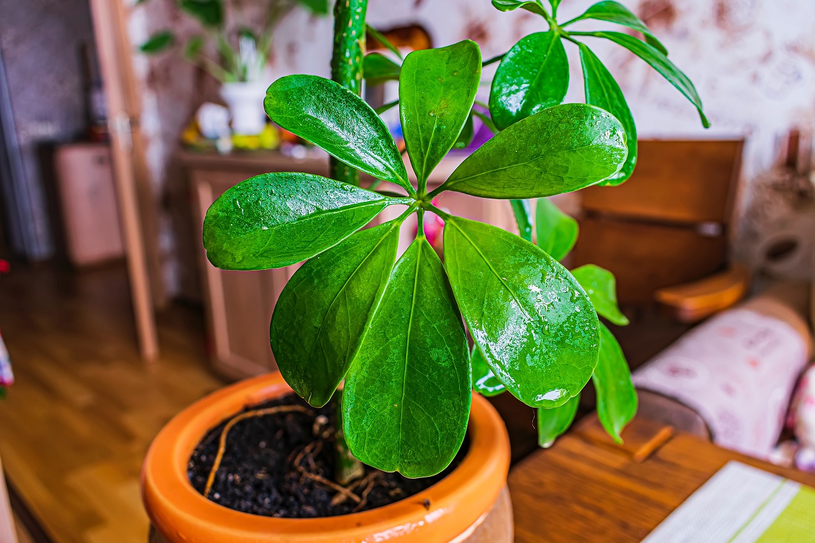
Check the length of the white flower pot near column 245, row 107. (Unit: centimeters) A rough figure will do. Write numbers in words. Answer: Fourteen centimetres.
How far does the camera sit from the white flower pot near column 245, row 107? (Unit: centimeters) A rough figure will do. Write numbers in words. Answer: Two hundred fifteen centimetres.
